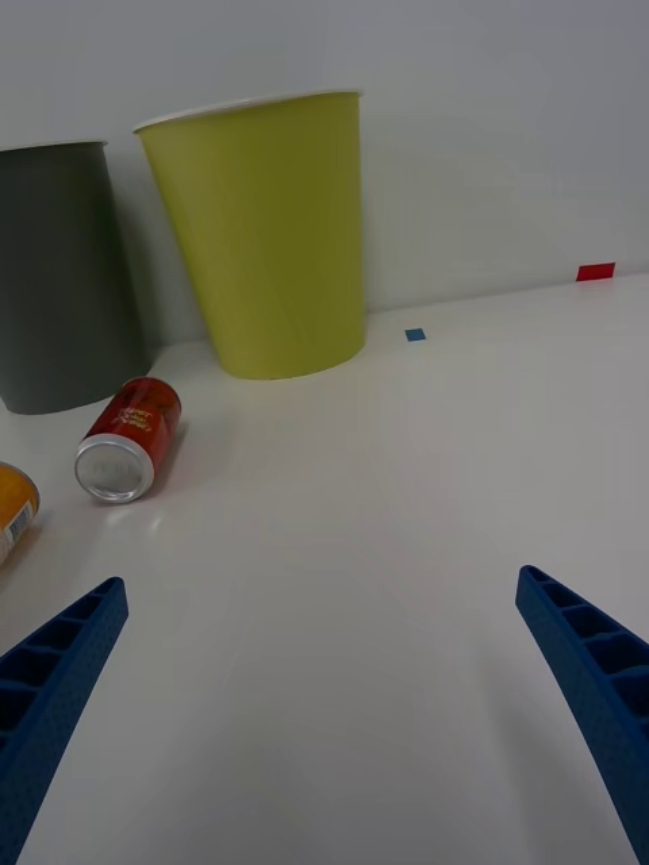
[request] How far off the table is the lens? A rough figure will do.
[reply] 0.19 m.
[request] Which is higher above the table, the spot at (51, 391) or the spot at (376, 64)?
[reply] The spot at (376, 64).
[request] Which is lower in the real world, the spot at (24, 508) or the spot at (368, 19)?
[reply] The spot at (24, 508).
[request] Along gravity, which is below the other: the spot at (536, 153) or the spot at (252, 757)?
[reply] The spot at (252, 757).
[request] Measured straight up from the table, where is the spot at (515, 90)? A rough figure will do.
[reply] 0.21 m.
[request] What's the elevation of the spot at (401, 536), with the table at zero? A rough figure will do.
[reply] 0.00 m.
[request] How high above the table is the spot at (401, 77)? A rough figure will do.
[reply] 0.24 m.
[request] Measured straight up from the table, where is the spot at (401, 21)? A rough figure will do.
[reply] 0.29 m.
